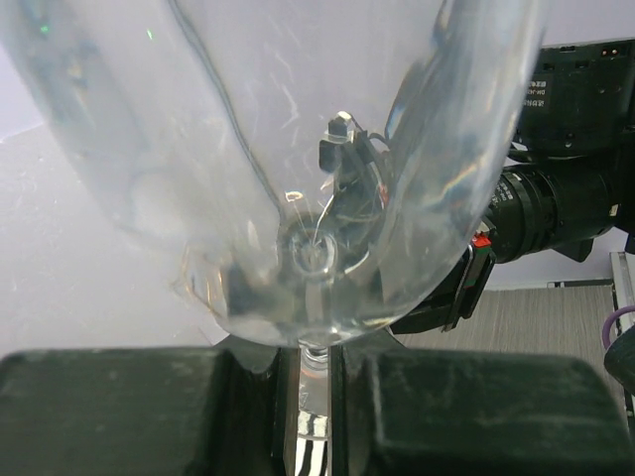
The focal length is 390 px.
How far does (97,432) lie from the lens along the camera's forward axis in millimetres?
30

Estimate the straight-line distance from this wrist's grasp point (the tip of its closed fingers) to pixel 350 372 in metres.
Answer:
0.107

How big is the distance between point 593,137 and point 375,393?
0.234m

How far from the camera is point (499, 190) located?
21.2 cm

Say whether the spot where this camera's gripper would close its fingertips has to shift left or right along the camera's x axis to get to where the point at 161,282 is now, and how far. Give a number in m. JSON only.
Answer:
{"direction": "left", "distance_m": 0.319}

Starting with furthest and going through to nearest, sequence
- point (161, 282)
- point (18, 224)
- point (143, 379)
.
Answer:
point (161, 282) > point (18, 224) > point (143, 379)

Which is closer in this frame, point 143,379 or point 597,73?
point 143,379

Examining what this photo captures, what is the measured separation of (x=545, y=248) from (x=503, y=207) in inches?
1.86

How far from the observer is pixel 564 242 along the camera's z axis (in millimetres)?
233

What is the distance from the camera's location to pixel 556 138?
0.211 metres

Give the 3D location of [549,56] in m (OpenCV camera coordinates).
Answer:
(0.119, -0.094, 0.198)

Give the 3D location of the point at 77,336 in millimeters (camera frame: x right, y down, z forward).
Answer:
(-412, 167, 663)

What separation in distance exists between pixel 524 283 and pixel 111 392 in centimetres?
72.5

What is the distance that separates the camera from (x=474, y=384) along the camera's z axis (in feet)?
0.108

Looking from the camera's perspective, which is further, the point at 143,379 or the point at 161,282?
the point at 161,282

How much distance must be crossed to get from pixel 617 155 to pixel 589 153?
0.022 meters

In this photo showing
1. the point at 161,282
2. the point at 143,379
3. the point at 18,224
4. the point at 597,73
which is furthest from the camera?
the point at 161,282

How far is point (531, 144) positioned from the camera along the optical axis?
0.223 meters

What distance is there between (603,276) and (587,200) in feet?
1.683

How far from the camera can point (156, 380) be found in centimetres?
3.3

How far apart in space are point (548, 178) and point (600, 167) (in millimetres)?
37

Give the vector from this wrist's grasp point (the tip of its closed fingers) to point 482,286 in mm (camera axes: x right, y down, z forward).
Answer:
(86, 7, 48)

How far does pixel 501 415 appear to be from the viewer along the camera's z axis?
1.24 inches

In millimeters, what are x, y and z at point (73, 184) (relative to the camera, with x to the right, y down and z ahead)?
(-437, -99, 692)

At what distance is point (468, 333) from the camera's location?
0.612 metres

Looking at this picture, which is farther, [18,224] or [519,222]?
[18,224]

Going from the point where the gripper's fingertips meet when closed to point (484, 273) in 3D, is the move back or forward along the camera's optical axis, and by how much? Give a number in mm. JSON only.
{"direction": "forward", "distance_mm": 41}
